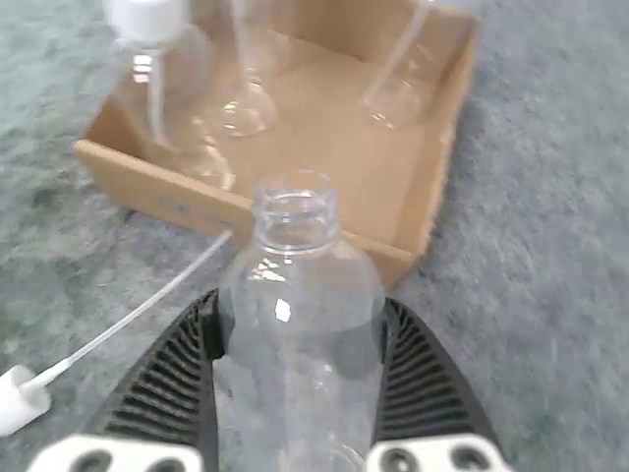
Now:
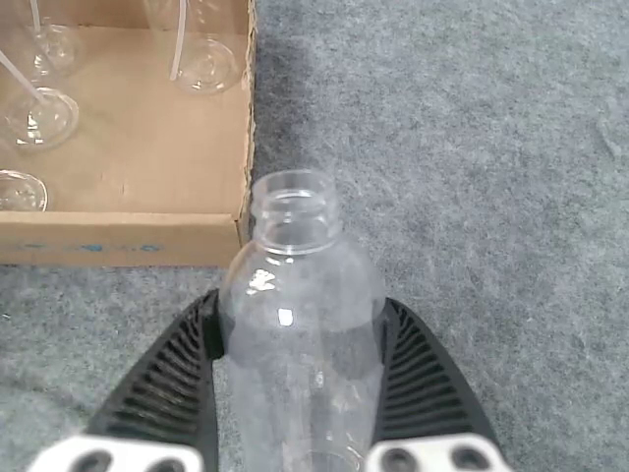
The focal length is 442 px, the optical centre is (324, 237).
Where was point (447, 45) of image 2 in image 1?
[617, 147]
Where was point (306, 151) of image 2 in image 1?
[460, 206]
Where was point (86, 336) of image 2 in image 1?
hidden
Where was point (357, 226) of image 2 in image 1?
[491, 289]
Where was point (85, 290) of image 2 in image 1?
hidden
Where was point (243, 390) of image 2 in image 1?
moved
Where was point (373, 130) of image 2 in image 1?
[528, 205]
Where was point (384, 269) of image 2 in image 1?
[508, 340]
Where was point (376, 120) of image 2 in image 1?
[533, 196]
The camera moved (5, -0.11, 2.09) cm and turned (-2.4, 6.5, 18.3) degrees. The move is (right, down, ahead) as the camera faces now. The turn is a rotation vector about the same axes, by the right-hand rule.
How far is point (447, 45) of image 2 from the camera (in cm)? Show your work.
Same point in image 1: (617, 147)
Lens distortion: small
Corrected for the turn = (617, 147) rotated by (2.4, -6.5, -18.3) degrees = (511, 58)
Disparity in x = 511 − 447 = 64 px
Pixels from centre = 511 − 324 = 187 px
Depth = (focal length × move right − pixels from centre × move ahead) / disparity = (442 × 5 − 187 × 2.09) / 64 = (2210 − 390.83) / 64 = 1819.17 / 64 = 28.4 cm
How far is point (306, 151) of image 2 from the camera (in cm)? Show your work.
Same point in image 1: (460, 206)
Lens distortion: small
Corrected for the turn = (460, 206) rotated by (2.4, -6.5, -18.3) degrees = (389, 156)
Disparity in x = 389 − 306 = 83 px
Pixels from centre = 389 − 324 = 65 px
Depth = (focal length × move right − pixels from centre × move ahead) / disparity = (442 × 5 − 65 × 2.09) / 83 = (2210 − 135.85) / 83 = 2074.15 / 83 = 25.0 cm
